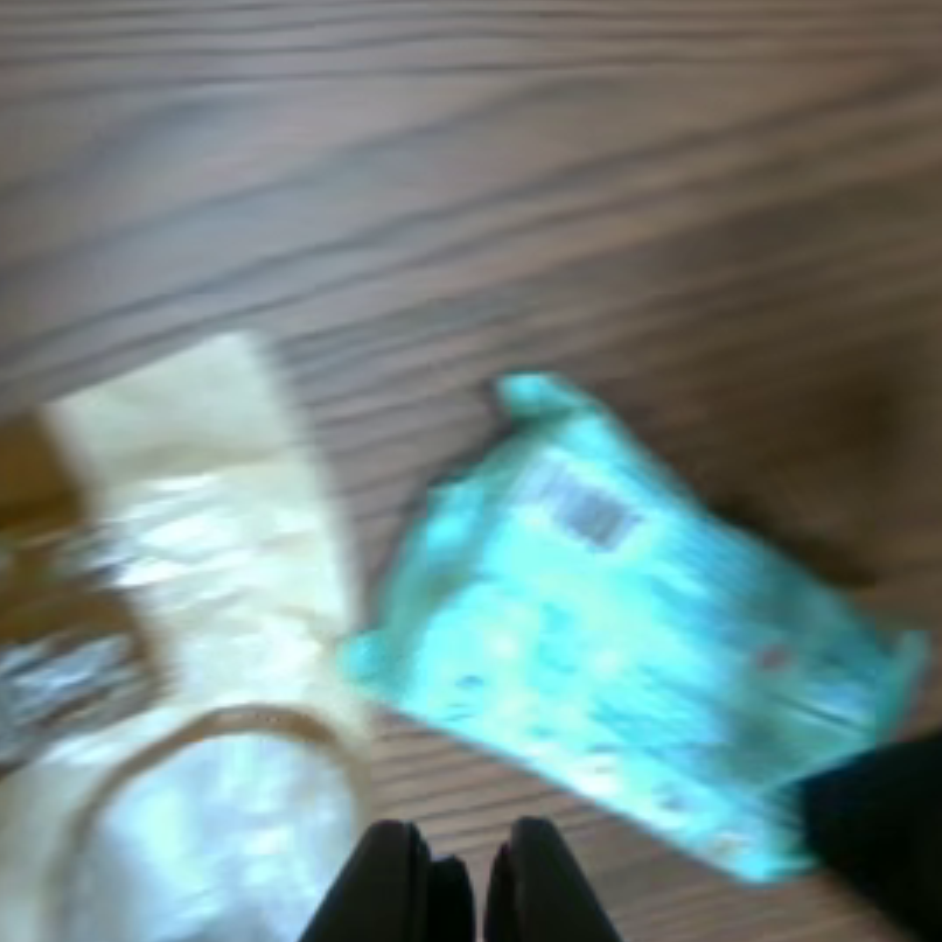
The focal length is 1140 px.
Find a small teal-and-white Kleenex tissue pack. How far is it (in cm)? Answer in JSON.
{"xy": [611, 639], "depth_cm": 25.1}
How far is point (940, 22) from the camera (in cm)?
28.0
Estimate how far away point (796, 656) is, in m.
0.261
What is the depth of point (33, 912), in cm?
22.0
